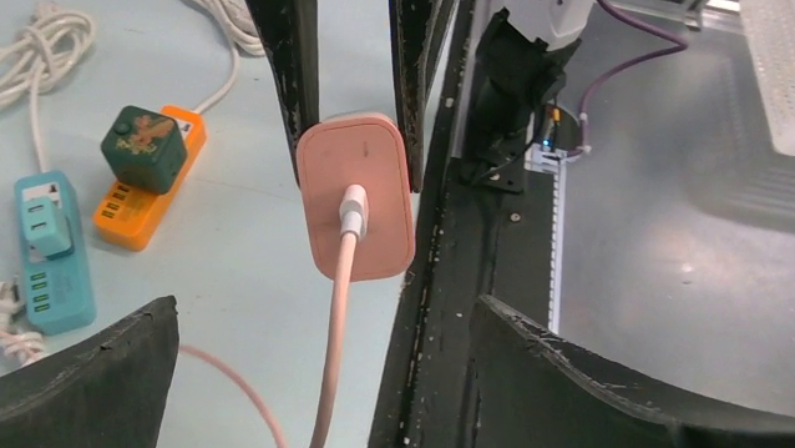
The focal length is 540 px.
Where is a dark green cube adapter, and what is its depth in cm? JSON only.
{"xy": [142, 147], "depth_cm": 47.9}
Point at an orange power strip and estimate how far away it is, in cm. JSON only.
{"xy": [131, 210], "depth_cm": 51.7}
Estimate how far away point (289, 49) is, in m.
0.147
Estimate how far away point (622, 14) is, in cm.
73.5
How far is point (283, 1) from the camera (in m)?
0.140
